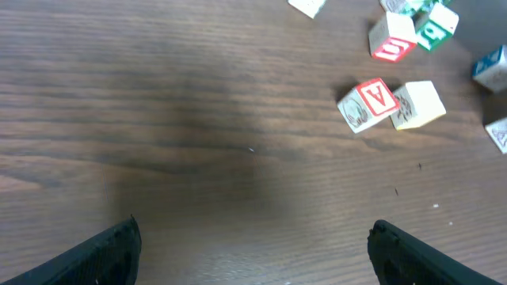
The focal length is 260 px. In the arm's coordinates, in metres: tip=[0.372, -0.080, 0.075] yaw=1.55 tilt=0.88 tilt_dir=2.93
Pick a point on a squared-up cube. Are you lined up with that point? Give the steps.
Squared-up cube: at (368, 104)
Spot straight below the gripper: (225, 241)
Error right in the image ≈ 0.102 m
Error up in the image ≈ 0.100 m
Image right, in the arm's axes = (cos(yaw), sin(yaw)) = (cos(1.55), sin(1.55)) = (0.021, 1.000)
Image up, in the arm's axes = (-sin(yaw), cos(yaw)) = (-1.000, 0.021)
Move = error right × image right + error up × image up = 0.102 × (0.021, 1.000) + 0.100 × (-1.000, 0.021) = (-0.098, 0.104) m
New position = tip + move = (0.372, -0.080) + (-0.098, 0.104) = (0.274, 0.024) m
Distance to move = √((-0.098)² + 0.104²) = 0.143 m
Lined up (within 0.02 m)? 0.143 ≥ 0.02, so no
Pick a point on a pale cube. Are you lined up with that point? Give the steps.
Pale cube: at (489, 67)
Spot straight below the gripper: (225, 241)
Error right in the image ≈ 0.267 m
Error up in the image ≈ 0.175 m
Image right, in the arm's axes = (cos(yaw), sin(yaw)) = (cos(1.55), sin(1.55)) = (0.021, 1.000)
Image up, in the arm's axes = (-sin(yaw), cos(yaw)) = (-1.000, 0.021)
Move = error right × image right + error up × image up = 0.267 × (0.021, 1.000) + 0.175 × (-1.000, 0.021) = (-0.169, 0.271) m
New position = tip + move = (0.372, -0.080) + (-0.169, 0.271) = (0.203, 0.191) m
Distance to move = √((-0.169)² + 0.271²) = 0.319 m
Lined up (within 0.02 m)? 0.319 ≥ 0.02, so no
